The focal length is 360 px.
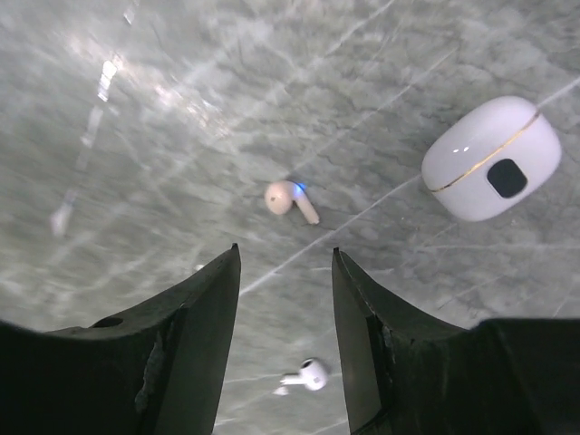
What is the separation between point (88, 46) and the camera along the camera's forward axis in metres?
0.17

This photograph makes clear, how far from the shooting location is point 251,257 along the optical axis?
0.669 feet

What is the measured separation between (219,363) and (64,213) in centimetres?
14.7

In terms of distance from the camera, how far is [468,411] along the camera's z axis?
38mm

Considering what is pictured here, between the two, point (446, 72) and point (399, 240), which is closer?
point (446, 72)

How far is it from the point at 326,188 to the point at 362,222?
0.087 feet

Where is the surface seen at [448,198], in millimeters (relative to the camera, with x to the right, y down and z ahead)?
(68, -8, 159)

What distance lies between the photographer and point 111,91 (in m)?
0.17

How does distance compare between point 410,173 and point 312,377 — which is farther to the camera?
point 312,377

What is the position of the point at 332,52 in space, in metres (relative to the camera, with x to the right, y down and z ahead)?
(0.016, -0.073, 0.158)

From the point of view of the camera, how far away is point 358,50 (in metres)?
0.16

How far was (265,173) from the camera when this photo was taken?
18.3cm

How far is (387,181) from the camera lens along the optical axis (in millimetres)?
179

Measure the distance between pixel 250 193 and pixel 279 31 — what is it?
78mm

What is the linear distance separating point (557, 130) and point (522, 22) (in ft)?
0.17

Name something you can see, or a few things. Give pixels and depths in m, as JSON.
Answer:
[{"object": "white earbud", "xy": [304, 375], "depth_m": 0.224}, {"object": "beige earbud", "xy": [290, 198], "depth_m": 0.181}]

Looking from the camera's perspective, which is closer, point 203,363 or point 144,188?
point 203,363

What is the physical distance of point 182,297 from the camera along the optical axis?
0.09 metres
